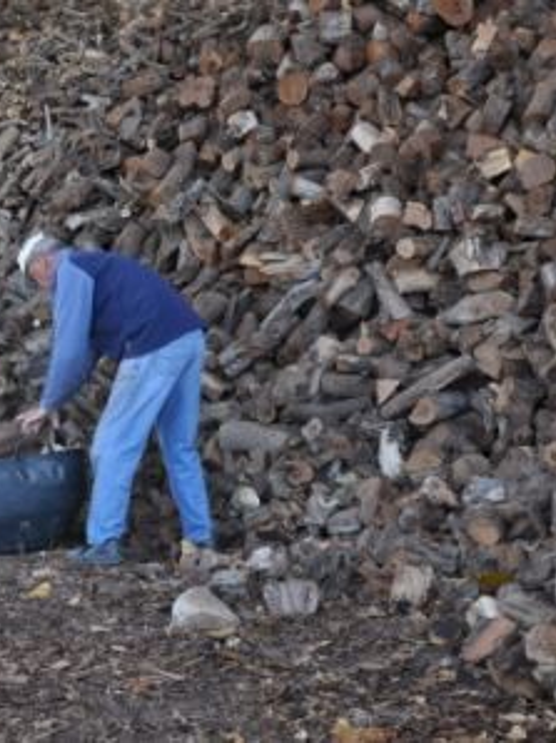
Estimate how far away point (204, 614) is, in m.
5.230
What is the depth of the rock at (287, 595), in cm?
534.8
